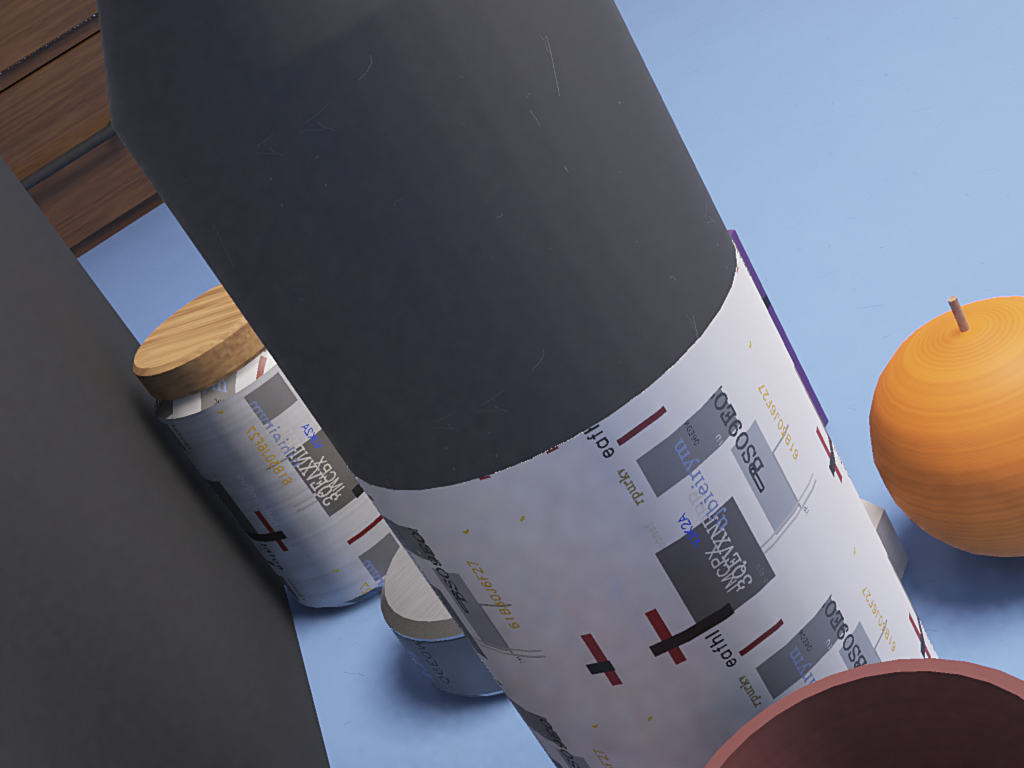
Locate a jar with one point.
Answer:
(264,453)

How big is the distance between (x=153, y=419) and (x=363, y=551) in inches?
3.84

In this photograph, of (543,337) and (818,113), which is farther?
(818,113)

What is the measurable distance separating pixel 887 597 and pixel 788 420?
0.166ft

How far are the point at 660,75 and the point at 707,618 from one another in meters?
0.697

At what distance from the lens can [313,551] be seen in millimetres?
522

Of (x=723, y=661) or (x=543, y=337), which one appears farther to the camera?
(x=723, y=661)

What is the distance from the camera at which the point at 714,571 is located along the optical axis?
24.9 centimetres

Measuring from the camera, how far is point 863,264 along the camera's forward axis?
56.1 cm

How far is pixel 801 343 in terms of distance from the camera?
0.534 m

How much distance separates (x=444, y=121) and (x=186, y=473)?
0.351m

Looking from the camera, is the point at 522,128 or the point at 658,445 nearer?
the point at 522,128

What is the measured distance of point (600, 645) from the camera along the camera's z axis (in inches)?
9.98

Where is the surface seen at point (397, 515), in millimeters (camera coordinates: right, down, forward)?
(-22, 25, 257)

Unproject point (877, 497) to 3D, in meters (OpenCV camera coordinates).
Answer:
(0.116, 0.036, 0.434)

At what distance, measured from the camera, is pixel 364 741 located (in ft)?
1.520

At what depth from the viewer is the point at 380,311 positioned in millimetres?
222

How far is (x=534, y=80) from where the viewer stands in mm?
214
